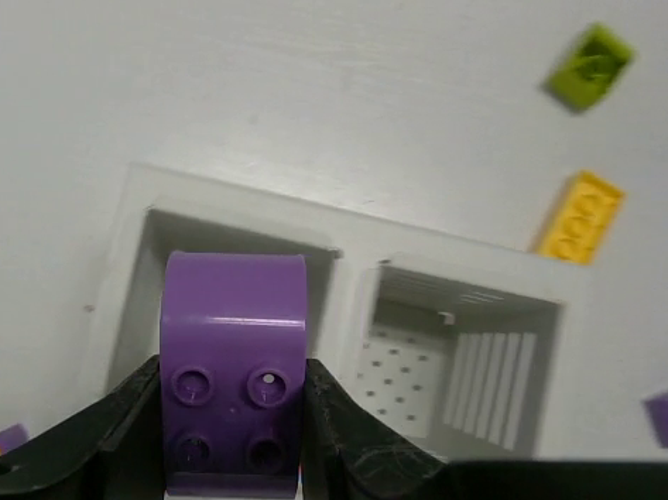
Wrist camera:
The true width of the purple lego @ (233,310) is 1.2 inches.
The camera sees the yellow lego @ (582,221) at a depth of 13.6 inches.
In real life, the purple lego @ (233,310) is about 2.3 inches long.
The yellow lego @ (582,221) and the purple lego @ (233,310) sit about 12.2 inches from each other.
